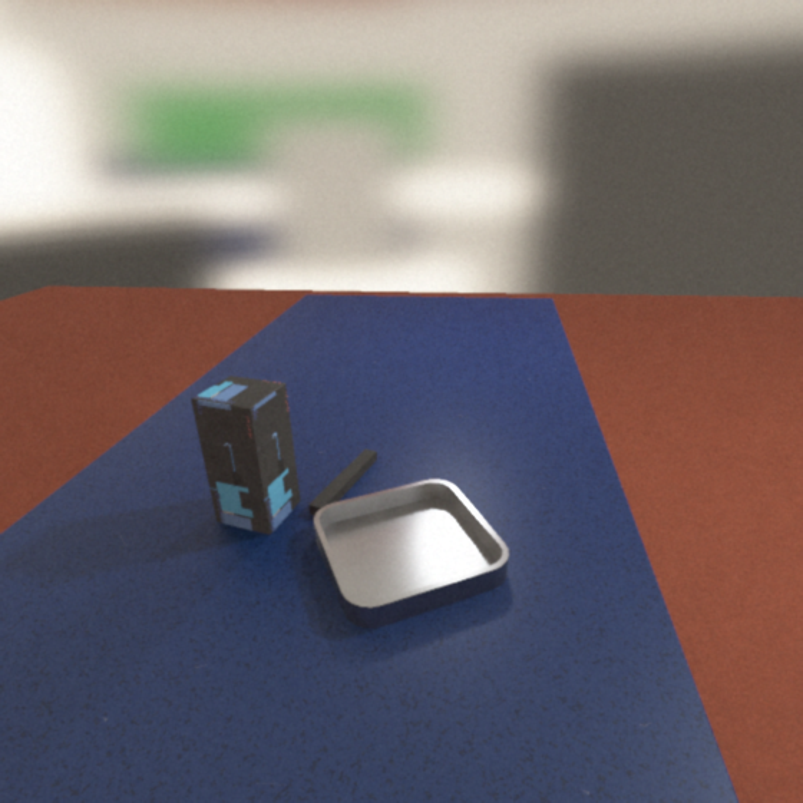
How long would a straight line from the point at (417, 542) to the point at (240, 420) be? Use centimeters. 21.7 cm
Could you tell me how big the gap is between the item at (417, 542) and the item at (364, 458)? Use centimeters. 1.3 cm
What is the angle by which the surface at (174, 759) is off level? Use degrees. 0 degrees
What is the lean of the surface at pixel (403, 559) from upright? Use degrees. 90 degrees
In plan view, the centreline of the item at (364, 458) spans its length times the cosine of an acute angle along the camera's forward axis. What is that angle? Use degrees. 25 degrees
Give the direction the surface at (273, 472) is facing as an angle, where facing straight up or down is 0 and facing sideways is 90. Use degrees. 90 degrees
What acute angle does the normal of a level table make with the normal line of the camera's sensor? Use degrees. 65 degrees
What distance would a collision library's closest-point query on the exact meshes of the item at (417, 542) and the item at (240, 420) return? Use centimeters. 4.6 cm
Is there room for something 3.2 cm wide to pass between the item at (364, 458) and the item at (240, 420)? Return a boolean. false
